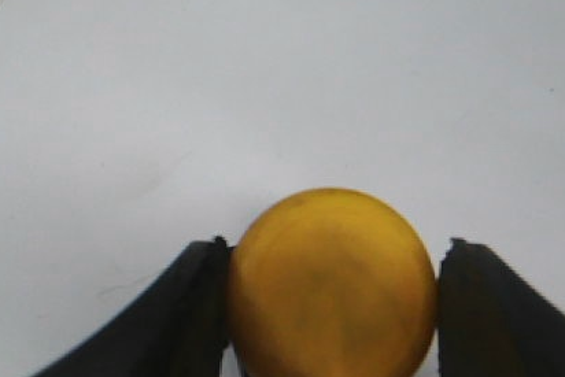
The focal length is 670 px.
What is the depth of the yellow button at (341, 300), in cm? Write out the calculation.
True size ~ 3.6 cm
Endpoints: (228, 300), (435, 300)
Size in the image = 435 - 228 = 207 px
Depth = focal length * true size / size in the image = 670 * 3.6 / 207 = 11.7 cm
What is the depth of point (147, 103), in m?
0.198
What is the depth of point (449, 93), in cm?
21.1
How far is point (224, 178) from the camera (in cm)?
19.4
